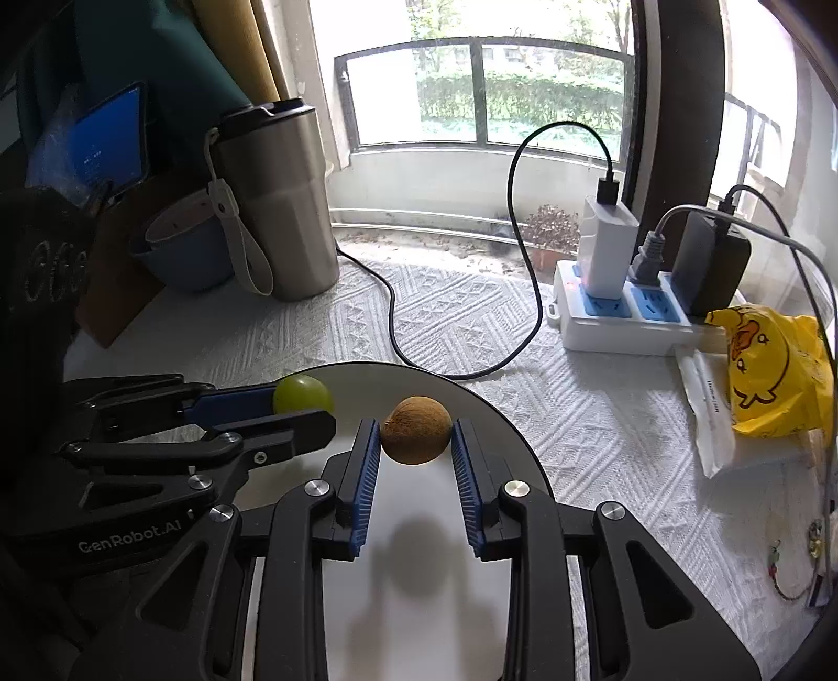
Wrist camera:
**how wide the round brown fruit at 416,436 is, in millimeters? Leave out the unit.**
24

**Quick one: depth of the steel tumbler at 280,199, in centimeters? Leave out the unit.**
19.6

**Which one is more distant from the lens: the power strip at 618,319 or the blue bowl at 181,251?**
blue bowl

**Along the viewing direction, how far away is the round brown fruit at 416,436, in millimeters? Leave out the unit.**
112

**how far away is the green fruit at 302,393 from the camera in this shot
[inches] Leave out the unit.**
5.6

